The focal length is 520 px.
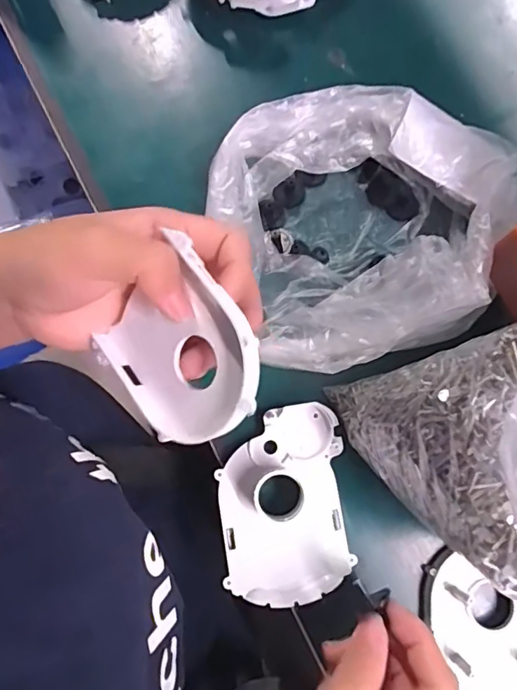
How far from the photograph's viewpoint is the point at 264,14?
34.0cm

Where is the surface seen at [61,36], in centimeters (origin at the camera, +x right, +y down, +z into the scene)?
(-13.2, -20.8, 35.7)

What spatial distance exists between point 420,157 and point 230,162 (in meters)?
0.111

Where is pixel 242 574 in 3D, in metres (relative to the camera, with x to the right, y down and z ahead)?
(-0.008, 0.124, 0.278)

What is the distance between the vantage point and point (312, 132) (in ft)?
1.049

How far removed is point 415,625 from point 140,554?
5.03 inches

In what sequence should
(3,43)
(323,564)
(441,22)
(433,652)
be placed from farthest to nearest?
1. (3,43)
2. (441,22)
3. (323,564)
4. (433,652)

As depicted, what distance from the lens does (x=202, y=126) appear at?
33.9cm

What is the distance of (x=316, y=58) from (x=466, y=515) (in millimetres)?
298

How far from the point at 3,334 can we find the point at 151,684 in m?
0.169

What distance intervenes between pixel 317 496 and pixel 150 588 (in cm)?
10.3

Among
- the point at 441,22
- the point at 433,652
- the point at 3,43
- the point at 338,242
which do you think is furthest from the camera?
the point at 3,43

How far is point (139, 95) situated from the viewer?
0.342 meters

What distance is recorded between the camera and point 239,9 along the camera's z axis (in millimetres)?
340

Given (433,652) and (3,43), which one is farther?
(3,43)

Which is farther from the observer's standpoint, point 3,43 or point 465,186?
point 3,43

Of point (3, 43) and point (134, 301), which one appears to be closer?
point (134, 301)

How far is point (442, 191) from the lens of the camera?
0.308 meters

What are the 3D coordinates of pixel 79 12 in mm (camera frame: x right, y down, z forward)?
(-120, -223, 356)

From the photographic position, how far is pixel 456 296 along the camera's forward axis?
24.6 centimetres

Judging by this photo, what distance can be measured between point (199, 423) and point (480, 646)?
213 mm

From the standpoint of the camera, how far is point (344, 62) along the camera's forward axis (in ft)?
1.152

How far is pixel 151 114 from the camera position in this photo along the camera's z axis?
1.116 ft
